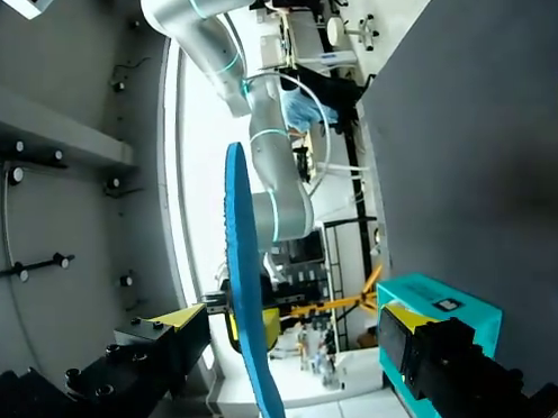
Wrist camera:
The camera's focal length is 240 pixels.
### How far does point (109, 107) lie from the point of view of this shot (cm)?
250.6cm.

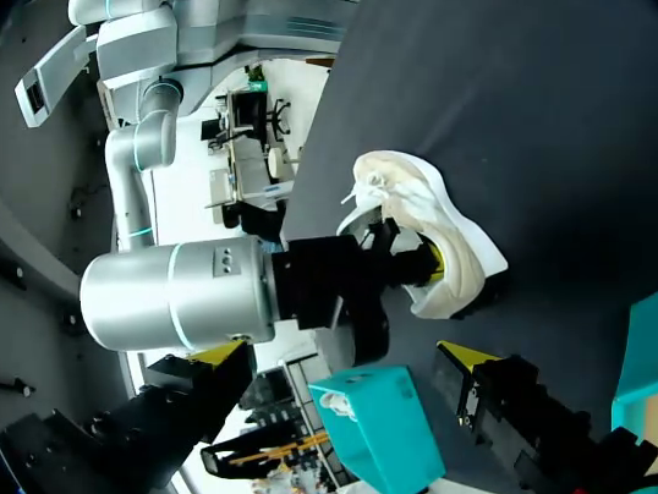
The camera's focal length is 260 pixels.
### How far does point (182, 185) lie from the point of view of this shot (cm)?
359.3cm.

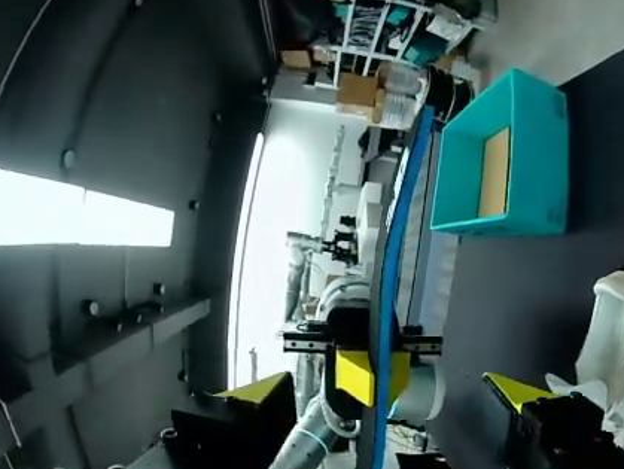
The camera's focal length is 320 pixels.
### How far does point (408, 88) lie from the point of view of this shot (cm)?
261.7cm.

